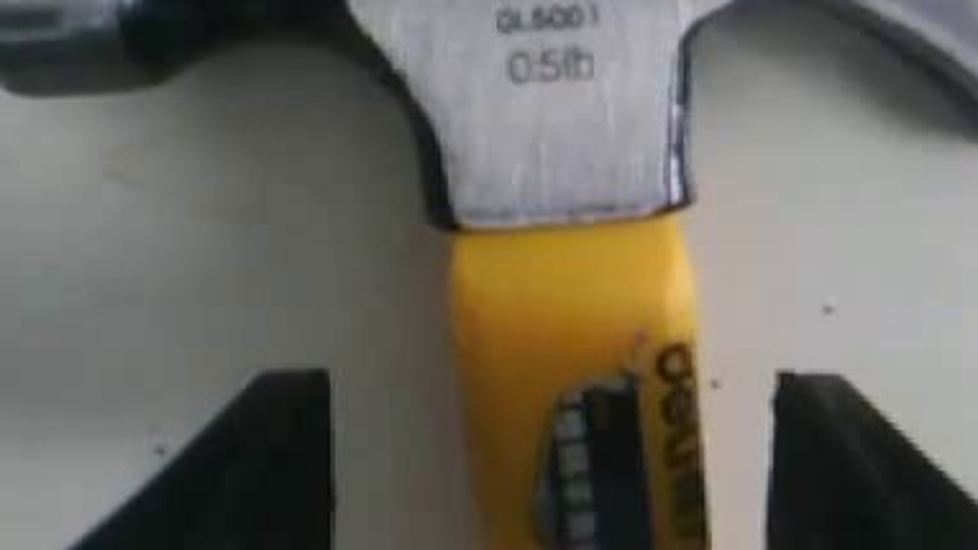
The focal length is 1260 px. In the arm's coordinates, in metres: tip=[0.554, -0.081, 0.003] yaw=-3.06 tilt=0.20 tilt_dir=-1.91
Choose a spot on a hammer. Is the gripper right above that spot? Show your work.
Hammer: at (582, 80)
Where the gripper would land: (565, 459)
Error right in the picture: about 0.001 m
Error up in the picture: about 0.037 m
Picture right, in the arm's axes = (cos(yaw), sin(yaw)) = (cos(-3.06), sin(-3.06)) = (-0.997, -0.082)
Picture up, in the arm's axes = (-sin(yaw), cos(yaw)) = (0.082, -0.997)
Move = error right * picture right + error up * picture up = 0.001 * (-0.997, -0.082) + 0.037 * (0.082, -0.997) = (0.002, -0.037) m
New position = tip + move = (0.554, -0.081) + (0.002, -0.037) = (0.556, -0.118) m
Distance to move = sqrt(0.002^2 + (-0.037)^2) = 0.037 m
Lined up (within 0.02 m)? 0.037 >= 0.02, so no
